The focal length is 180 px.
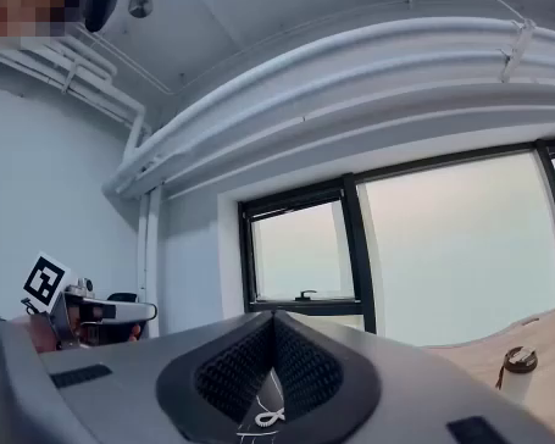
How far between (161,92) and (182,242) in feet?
5.401

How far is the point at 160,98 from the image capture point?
164.4 cm

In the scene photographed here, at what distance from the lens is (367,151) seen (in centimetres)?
94.5

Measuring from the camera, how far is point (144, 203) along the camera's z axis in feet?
4.947

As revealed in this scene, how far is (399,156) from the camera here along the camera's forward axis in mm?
1010

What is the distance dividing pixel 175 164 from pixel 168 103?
1213mm

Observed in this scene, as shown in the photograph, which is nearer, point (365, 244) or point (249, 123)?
point (249, 123)

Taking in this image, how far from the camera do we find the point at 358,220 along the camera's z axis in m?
1.139

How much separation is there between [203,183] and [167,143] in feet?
1.722

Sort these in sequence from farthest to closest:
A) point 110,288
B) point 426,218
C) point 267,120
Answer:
point 110,288
point 426,218
point 267,120

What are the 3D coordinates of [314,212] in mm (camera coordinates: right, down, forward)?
(275, -70, 1371)

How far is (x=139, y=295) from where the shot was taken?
132.2cm

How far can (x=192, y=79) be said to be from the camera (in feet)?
5.118

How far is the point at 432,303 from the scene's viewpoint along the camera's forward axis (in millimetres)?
919

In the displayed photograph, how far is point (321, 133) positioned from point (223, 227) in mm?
948

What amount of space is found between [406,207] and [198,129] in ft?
4.557

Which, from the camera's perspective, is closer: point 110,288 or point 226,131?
point 226,131

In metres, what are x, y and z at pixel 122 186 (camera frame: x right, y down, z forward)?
(-1.533, -0.363, 1.501)

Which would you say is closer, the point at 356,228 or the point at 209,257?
the point at 356,228

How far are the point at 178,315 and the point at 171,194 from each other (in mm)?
1138

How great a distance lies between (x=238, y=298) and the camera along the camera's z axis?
1.346m

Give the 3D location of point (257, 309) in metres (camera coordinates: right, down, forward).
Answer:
(-0.155, 0.693, 1.376)

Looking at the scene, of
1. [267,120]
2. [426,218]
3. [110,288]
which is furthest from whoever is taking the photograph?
[110,288]
